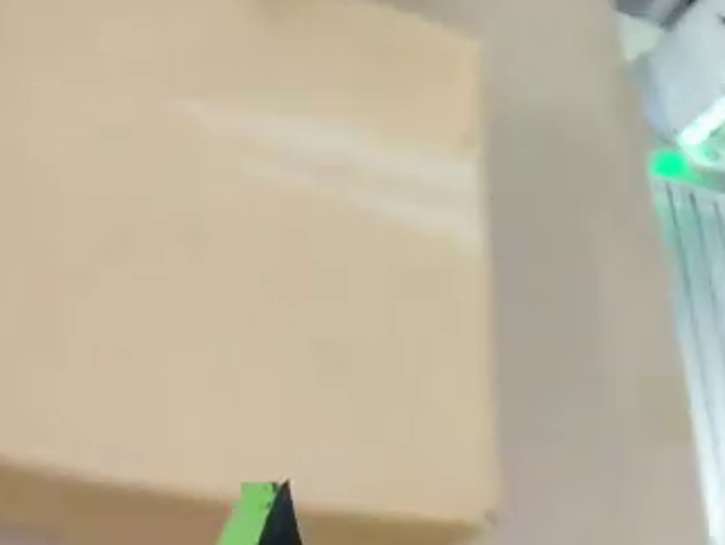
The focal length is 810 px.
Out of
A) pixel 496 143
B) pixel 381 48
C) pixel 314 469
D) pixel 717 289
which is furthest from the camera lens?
pixel 717 289

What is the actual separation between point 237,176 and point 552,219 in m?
0.245

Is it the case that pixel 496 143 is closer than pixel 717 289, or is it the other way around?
pixel 496 143

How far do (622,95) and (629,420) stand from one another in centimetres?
26.9

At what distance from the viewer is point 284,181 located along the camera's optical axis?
320mm

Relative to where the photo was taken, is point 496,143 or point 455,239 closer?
point 455,239

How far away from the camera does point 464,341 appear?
1.041 ft

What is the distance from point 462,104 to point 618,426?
19.7 cm

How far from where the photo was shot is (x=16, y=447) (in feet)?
0.785

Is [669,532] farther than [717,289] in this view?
No

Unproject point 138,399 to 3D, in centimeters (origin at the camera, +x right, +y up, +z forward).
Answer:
(-7.4, -4.1, 25.9)

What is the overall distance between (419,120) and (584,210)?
0.187 metres

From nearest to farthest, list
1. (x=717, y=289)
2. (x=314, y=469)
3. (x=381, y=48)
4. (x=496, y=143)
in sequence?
1. (x=314, y=469)
2. (x=381, y=48)
3. (x=496, y=143)
4. (x=717, y=289)

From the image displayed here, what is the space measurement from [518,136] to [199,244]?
0.291m

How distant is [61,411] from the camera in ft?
0.818

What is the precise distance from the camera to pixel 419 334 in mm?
311

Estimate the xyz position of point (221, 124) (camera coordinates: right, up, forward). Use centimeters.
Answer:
(-5.8, 5.9, 32.3)

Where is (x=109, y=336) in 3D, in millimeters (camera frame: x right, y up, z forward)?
(-86, -21, 266)

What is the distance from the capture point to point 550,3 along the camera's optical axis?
0.613 metres

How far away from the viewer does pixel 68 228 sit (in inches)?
11.05

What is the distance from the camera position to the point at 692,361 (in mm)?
644

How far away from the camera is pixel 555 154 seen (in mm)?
524

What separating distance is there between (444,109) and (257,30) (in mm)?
93
